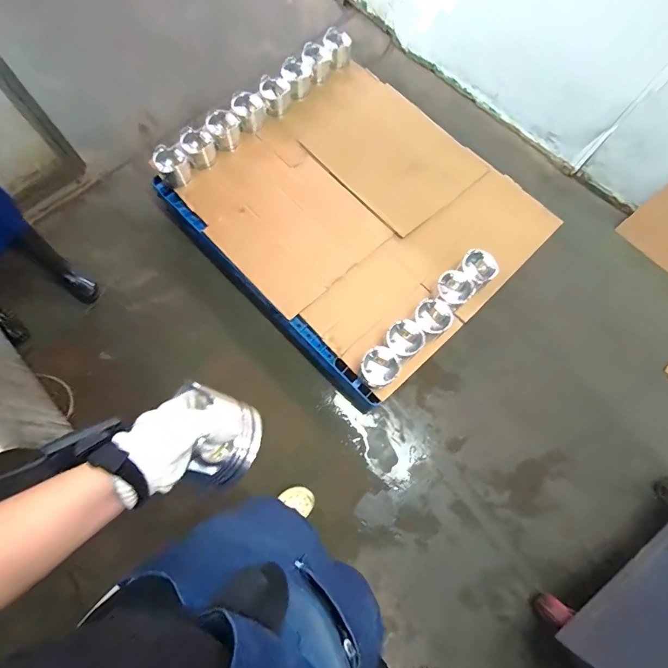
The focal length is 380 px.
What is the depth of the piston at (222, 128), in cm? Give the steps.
Endpoints: (222, 109), (222, 150)
Physical size: about 14.7 cm
Apparent size = 150 - 109 = 41 px
Depth = focal length * physical size / apparent size = 380 * 14.7 / 41 = 136.2 cm
